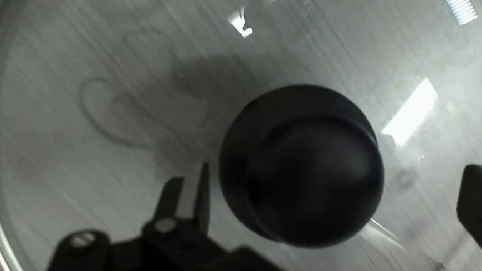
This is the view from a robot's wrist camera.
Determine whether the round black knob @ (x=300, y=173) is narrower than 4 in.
yes

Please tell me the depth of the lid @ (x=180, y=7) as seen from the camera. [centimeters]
19.1 cm, roughly.

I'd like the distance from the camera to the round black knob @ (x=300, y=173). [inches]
5.8 in.

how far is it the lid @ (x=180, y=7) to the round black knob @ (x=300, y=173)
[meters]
My estimate is 0.091 m.

